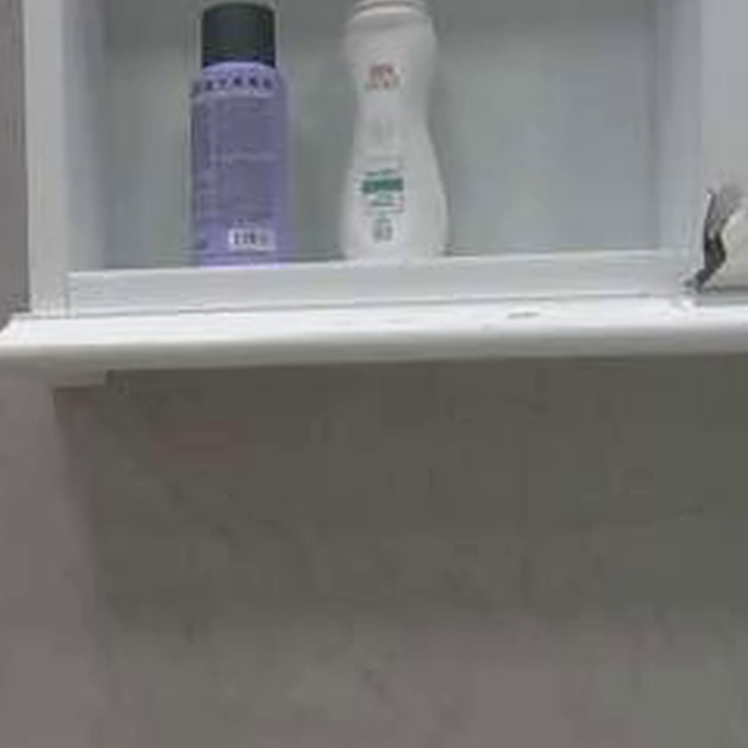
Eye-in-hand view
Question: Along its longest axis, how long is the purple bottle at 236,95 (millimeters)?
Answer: I'd guess 119mm.

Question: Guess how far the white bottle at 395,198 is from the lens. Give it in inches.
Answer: It's 21.5in away.

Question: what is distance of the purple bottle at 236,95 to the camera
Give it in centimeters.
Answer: Roughly 55.4cm from the viewpoint.

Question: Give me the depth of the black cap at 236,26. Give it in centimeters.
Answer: The black cap at 236,26 sits about 55.8cm away.

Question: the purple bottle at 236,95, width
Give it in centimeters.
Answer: Something like 4.2cm.

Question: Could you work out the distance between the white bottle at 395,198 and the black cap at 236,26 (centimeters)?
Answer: My estimate is 10.9cm.

